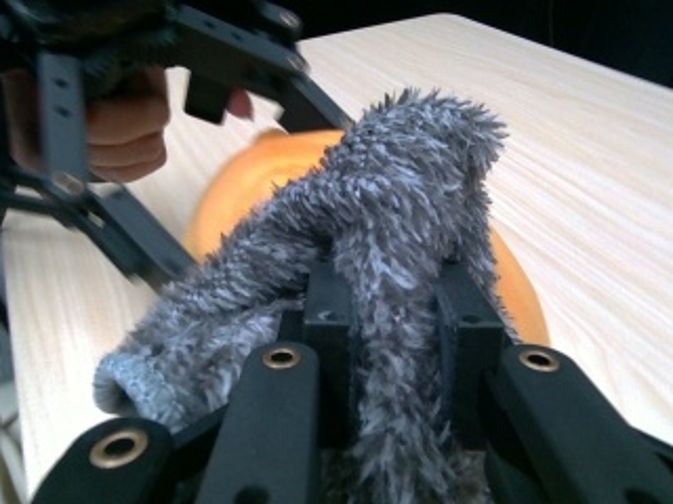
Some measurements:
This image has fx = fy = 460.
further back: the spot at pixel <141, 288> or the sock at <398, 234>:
the spot at pixel <141, 288>
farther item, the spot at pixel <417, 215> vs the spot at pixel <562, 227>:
the spot at pixel <562, 227>
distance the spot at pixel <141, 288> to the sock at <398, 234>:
0.221 m
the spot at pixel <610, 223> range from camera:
0.304 m
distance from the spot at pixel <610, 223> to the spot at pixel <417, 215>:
0.277 m
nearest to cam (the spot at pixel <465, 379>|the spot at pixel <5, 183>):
the spot at pixel <465, 379>
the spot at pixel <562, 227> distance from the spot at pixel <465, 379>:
0.264 m
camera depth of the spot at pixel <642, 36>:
1.374 m
